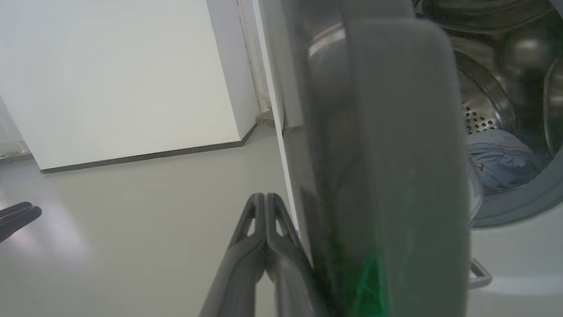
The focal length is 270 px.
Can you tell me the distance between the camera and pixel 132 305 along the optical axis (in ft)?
2.405

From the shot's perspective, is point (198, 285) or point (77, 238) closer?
point (198, 285)

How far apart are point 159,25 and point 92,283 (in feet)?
4.678

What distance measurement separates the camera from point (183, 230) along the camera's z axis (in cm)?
106.2

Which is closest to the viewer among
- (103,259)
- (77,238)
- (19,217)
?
(19,217)

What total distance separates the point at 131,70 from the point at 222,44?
0.597 m

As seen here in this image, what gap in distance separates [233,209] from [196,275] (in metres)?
0.372

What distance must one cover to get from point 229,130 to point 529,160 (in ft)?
5.014

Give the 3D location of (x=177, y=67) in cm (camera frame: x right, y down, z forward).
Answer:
(-65.3, -56.6, 164.7)

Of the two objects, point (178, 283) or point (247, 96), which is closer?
point (178, 283)

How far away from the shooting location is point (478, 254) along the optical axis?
13.92 inches

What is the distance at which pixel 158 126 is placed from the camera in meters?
1.733

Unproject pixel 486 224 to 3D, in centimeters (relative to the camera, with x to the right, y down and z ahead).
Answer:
(24.4, 8.0, 33.5)

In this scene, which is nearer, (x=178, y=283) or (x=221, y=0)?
(x=178, y=283)

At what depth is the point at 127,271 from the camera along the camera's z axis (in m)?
0.880

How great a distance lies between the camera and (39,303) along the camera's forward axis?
2.551ft

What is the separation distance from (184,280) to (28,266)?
762 millimetres

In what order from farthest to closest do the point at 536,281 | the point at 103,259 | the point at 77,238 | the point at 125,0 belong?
the point at 125,0
the point at 77,238
the point at 103,259
the point at 536,281

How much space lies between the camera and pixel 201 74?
5.385 feet

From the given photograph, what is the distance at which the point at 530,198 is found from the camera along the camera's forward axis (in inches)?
11.59

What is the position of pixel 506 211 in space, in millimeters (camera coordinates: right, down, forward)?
(250, 60, 313)

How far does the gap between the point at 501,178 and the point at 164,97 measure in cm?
171.0

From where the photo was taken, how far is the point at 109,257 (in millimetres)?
972
